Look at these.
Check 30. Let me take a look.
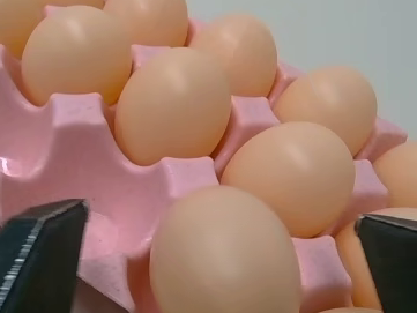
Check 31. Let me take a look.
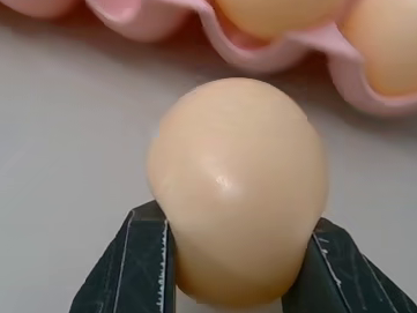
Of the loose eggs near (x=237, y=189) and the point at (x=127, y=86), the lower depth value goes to the loose eggs near (x=237, y=189).
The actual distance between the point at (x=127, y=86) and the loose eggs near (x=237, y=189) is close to 4.2 inches.
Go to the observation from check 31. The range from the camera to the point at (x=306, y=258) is 3.1 inches.
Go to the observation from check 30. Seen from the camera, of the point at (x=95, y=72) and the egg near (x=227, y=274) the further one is the point at (x=95, y=72).
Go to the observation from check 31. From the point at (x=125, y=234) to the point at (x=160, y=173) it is 0.6 inches.
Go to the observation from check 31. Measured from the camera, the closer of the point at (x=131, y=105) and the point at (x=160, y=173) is the point at (x=160, y=173).
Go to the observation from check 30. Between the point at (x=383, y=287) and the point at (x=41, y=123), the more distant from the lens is the point at (x=41, y=123).
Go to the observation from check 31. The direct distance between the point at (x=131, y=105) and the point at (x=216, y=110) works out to 3.2 inches.
